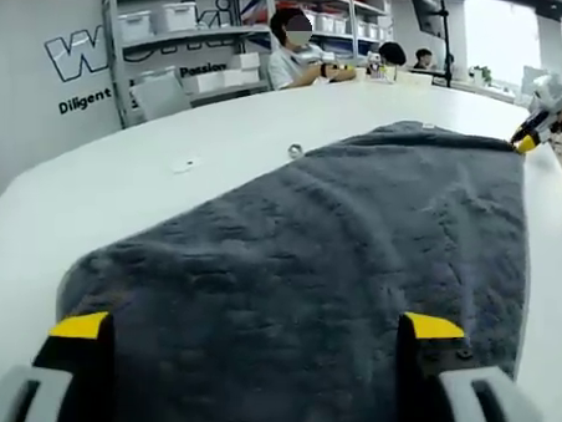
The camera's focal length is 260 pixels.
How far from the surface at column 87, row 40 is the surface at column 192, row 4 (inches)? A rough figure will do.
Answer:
44 in
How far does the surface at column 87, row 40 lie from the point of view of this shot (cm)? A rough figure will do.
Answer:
159 cm
